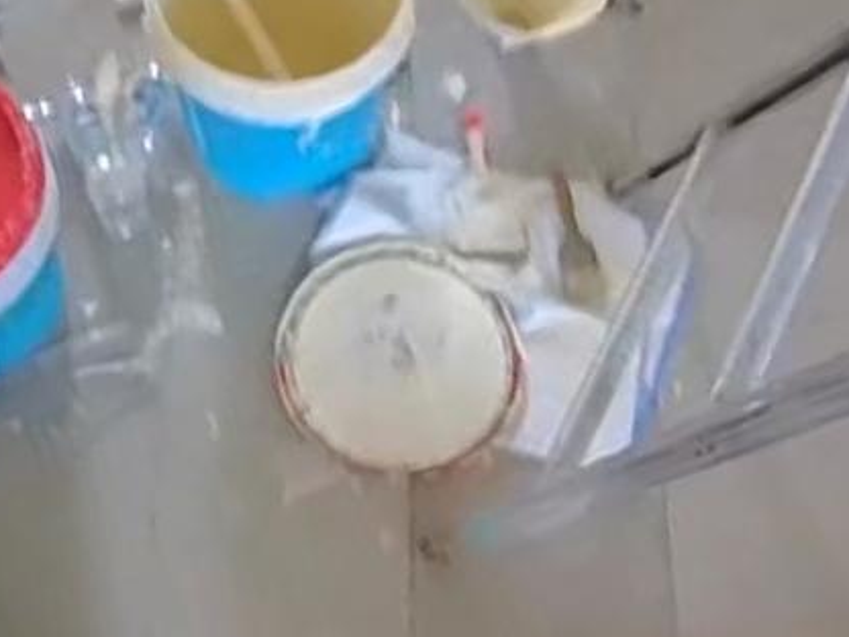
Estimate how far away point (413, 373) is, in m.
1.50
